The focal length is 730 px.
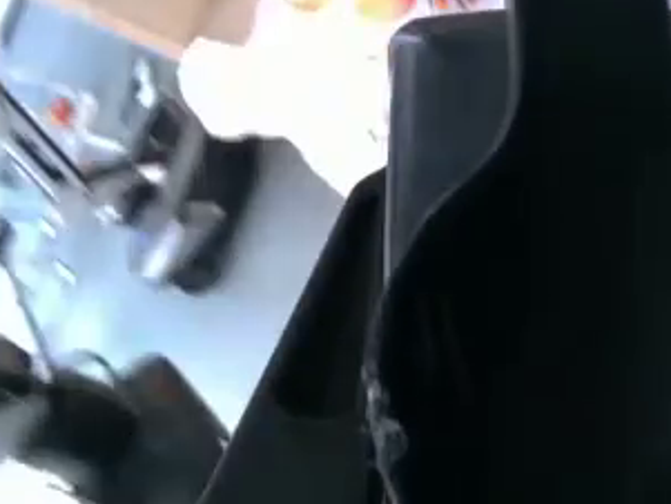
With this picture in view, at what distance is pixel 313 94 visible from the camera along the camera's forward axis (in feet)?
1.630

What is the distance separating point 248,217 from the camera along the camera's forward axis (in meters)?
2.060

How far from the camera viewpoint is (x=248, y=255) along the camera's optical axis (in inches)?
79.11

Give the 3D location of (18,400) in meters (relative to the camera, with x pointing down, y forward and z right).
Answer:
(0.109, 0.581, -0.229)

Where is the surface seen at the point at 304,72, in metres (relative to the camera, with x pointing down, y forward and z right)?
(-0.119, 0.487, -0.019)

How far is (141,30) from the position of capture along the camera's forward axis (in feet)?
3.006

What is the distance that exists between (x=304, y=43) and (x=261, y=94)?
4.3 cm

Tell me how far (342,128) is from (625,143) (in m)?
0.472

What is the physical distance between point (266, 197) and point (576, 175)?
1.985 metres

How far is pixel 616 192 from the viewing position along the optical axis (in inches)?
2.20

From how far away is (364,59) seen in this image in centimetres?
49.7

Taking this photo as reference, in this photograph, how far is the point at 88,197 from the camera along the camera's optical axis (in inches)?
80.14

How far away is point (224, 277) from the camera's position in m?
2.075

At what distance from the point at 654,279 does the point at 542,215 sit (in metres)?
0.010

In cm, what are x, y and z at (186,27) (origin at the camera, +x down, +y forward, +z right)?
(-28.0, 93.8, -18.2)

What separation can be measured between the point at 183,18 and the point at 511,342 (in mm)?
948

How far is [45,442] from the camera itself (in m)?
0.603
